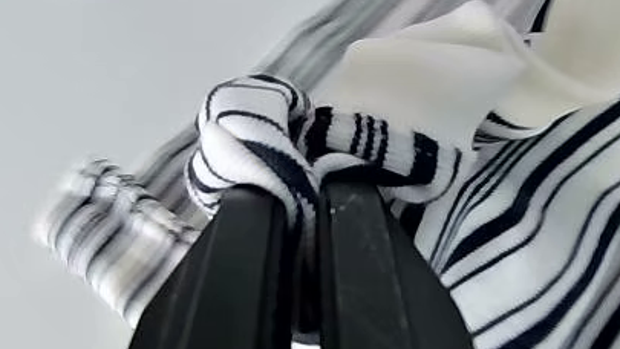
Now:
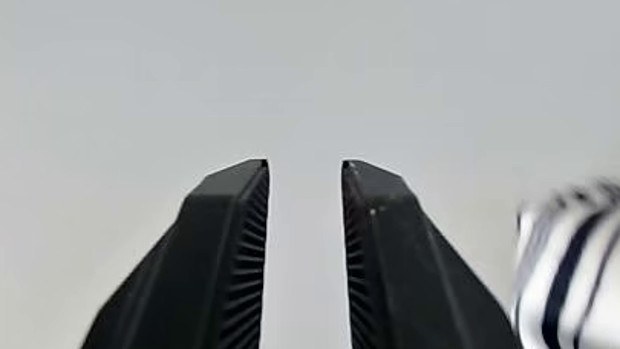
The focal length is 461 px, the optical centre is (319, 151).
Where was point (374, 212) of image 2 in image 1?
on the gripper
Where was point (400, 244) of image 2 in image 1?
on the gripper
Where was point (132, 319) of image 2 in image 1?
on the gripper
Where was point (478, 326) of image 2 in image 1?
on the gripper
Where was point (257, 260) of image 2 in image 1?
on the gripper
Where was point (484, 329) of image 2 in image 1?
on the gripper
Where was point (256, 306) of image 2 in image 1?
on the gripper
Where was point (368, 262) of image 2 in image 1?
on the gripper
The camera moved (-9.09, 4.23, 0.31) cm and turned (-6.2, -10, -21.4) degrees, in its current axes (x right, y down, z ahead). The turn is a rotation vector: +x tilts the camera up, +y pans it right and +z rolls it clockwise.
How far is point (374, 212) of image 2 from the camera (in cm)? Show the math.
Match in image 1: it moves with the camera, so can't triangulate
Depth ≈ 7.1 cm
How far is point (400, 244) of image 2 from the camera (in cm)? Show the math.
Match in image 1: it moves with the camera, so can't triangulate
Depth ≈ 6.5 cm
